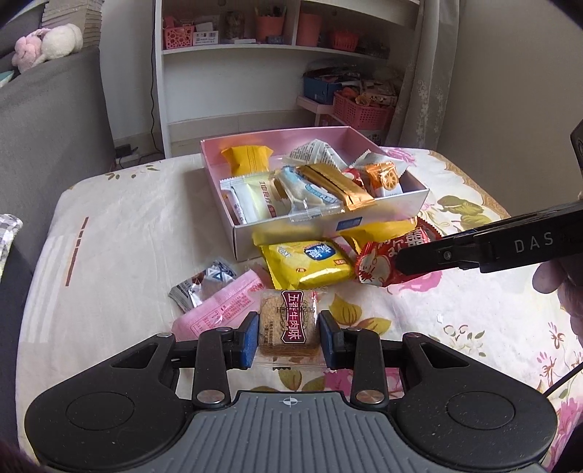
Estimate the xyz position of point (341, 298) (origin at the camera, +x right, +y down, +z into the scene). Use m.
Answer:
(0.046, 0.043, 0.247)

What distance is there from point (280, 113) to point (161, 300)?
3.986 ft

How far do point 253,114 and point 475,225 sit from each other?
1105 millimetres

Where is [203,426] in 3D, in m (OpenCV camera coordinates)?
(-0.020, 0.039, 0.049)

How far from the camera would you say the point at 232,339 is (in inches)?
3.97

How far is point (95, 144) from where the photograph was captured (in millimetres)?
655

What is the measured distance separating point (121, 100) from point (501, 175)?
1.465 m

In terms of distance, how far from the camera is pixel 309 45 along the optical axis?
2.750 ft

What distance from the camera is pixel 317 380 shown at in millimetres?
192

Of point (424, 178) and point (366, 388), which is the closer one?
point (366, 388)

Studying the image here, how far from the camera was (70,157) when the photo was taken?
0.465 metres

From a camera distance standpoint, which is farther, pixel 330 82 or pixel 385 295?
pixel 330 82

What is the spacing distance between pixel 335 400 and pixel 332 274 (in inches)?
6.86

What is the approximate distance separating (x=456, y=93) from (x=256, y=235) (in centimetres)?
103.8

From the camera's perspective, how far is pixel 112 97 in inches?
30.00

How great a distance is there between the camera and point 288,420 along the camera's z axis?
5.3 centimetres

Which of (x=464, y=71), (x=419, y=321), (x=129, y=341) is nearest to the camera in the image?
(x=129, y=341)

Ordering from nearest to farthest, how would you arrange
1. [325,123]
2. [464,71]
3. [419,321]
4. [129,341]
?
[129,341], [419,321], [464,71], [325,123]

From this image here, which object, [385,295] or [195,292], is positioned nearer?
[195,292]

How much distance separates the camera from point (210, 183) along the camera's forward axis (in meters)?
0.325

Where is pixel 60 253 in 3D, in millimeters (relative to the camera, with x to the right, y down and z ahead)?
(-274, 2, 236)

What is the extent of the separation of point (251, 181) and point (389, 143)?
88.2cm

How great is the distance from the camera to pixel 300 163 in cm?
33.7
